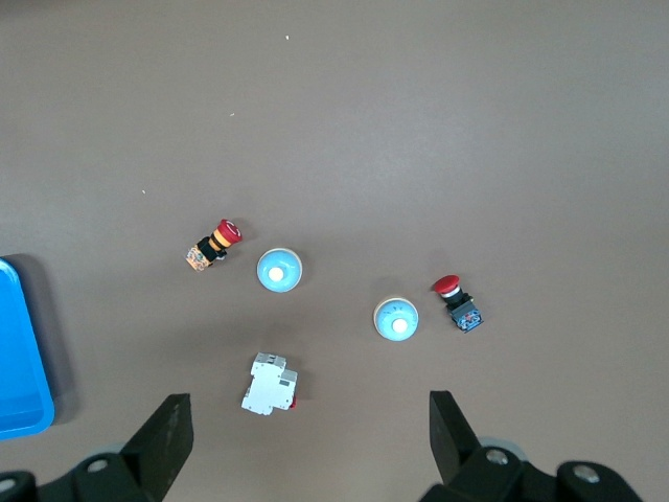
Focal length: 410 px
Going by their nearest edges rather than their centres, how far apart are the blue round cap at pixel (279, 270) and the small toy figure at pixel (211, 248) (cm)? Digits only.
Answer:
3.7
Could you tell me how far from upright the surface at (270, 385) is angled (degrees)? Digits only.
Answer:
86
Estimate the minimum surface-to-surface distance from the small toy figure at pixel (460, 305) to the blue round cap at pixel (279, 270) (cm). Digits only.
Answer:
18.9
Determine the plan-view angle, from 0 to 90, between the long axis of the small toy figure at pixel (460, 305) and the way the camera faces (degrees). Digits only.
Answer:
30
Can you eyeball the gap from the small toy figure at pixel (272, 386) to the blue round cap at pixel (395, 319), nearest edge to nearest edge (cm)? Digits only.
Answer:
13.3
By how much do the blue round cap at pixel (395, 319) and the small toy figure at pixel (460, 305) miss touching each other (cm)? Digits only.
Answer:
3.8
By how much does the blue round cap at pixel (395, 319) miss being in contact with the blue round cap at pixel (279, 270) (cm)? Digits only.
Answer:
11.7
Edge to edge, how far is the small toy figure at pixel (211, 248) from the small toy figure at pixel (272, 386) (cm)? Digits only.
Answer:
14.5
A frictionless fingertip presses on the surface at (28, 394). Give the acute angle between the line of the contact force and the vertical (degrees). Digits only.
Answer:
1
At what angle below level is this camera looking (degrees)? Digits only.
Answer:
82
